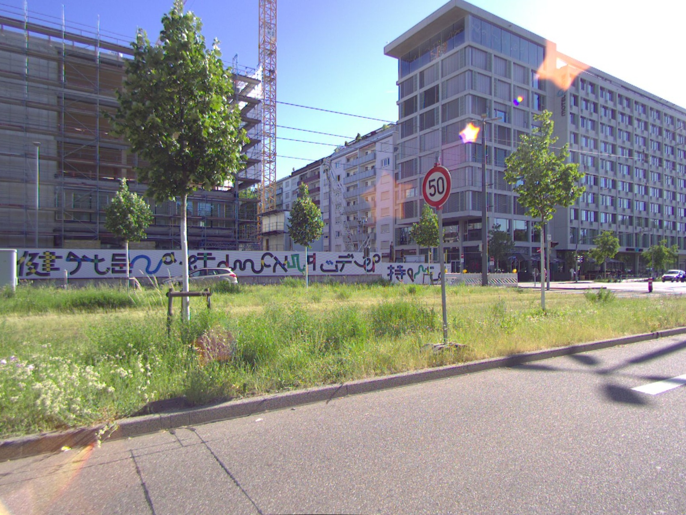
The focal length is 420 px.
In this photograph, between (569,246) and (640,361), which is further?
(569,246)

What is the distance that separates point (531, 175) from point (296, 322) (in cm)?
850

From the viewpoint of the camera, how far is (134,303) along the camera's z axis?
14394 mm

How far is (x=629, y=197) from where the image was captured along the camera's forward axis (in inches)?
3039

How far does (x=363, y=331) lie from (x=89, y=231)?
34.5 metres

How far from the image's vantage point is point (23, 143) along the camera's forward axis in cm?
3346

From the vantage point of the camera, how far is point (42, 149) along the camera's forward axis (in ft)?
113

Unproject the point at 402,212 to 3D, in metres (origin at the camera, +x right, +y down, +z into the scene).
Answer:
(9.28, -6.76, 67.25)

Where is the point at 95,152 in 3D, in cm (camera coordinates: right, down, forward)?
(-2120, -867, 3515)

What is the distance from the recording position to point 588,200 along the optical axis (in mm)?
69723

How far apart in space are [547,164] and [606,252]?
55074 mm

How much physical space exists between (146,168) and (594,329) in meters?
8.67

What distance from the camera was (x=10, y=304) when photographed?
13.0 metres

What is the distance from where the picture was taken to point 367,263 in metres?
40.0

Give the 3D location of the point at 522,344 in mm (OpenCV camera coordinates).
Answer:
(2905, 1359, 7021)

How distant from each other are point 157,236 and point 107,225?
70.4ft

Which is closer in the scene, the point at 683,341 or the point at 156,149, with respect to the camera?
the point at 156,149

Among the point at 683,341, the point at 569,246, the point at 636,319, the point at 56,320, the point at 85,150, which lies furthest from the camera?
the point at 569,246

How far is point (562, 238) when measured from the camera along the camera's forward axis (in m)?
65.8

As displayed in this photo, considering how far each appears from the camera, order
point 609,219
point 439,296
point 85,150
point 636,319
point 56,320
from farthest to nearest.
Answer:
1. point 609,219
2. point 85,150
3. point 439,296
4. point 56,320
5. point 636,319

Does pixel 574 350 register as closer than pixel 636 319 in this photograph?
Yes

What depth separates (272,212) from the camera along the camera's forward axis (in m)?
58.2

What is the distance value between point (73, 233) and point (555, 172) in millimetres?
37472
